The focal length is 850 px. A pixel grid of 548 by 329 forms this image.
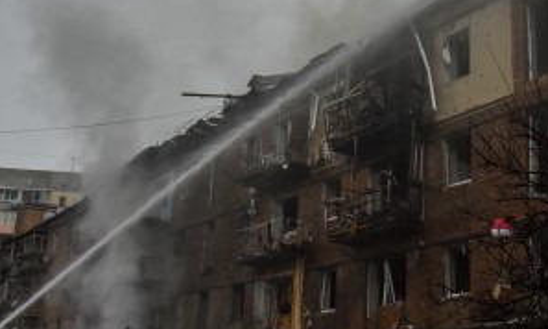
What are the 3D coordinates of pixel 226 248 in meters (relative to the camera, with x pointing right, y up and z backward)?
(-1.78, -3.19, -33.35)

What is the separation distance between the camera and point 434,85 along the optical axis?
23264 mm

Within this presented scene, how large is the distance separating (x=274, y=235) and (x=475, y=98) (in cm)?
1016

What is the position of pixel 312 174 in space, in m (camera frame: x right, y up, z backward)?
(1.30, -0.33, -28.30)

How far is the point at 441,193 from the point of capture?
72.7ft

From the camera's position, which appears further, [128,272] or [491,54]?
[128,272]

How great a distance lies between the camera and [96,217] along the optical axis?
1841 inches

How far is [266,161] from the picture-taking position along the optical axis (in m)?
30.1

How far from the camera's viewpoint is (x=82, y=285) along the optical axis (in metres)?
45.1

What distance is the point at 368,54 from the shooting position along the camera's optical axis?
26.2 meters

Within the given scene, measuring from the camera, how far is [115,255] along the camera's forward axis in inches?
1677

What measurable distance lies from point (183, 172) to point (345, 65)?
42.3 ft

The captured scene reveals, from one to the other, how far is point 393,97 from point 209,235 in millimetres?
13431

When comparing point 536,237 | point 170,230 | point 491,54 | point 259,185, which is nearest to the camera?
point 536,237

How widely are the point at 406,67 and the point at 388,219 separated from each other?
4.74 metres

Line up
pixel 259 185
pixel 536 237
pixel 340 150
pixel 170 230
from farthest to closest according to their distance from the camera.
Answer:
pixel 170 230 > pixel 259 185 > pixel 340 150 > pixel 536 237

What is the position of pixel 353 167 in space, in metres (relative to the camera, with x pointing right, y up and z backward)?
(2.44, -0.09, -26.08)

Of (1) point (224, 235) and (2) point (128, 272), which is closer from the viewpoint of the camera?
(1) point (224, 235)

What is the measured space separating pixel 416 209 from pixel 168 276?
58.1 ft

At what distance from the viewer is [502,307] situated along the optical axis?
35.0 feet

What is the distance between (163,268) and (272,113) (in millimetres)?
10534

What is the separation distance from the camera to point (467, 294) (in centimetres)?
2063
